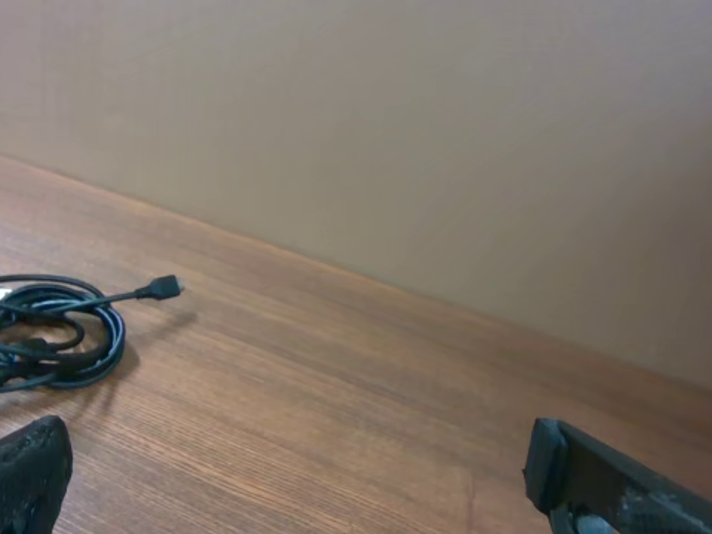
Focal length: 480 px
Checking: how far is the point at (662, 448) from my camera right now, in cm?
Approximately 48.0 centimetres
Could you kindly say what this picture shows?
The picture shows a coiled dark cable on a wooden surface in front of a plain wall, with the dark fingers of a gripper in the lower corners.
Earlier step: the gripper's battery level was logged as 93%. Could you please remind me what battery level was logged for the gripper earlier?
The gripper's battery level was logged as 93%.
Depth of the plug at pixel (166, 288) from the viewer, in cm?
Approximately 41.8 centimetres
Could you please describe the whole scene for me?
A coiled dark cable with a connector at its end lies on a brown wood-grain surface, partly cut off by the left edge of the photo. Behind the surface is a plain beige-grey wall. Two dark gripper fingers show at the lower left and lower right corners.
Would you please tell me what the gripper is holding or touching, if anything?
The gripper doesn't appear to be holding or touching anything.
